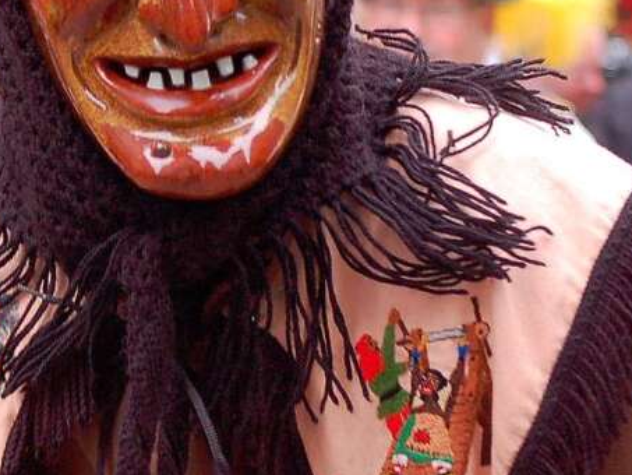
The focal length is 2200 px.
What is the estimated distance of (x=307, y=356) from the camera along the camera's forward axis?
1879 mm

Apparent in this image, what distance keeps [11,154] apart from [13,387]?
22 cm

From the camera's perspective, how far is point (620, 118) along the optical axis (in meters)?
5.21

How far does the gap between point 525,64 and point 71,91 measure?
0.44m

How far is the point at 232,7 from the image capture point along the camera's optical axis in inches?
72.6

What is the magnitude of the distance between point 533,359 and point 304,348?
0.63ft

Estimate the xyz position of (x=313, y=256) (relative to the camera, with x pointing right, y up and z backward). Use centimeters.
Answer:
(0, -2, -190)

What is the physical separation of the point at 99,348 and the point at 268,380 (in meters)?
0.16

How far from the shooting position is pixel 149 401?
6.10 feet

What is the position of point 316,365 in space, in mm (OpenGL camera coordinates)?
(0, -111, -1917)

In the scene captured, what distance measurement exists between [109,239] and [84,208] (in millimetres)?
37

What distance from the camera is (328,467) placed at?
1.90 metres

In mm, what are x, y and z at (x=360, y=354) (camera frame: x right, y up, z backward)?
(39, -101, -1904)

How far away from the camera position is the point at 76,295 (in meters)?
1.92

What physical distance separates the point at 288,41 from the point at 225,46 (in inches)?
2.3

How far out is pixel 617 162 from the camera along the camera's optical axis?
1967 millimetres

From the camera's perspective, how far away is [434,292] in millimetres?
1894

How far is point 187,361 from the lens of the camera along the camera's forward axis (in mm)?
1929
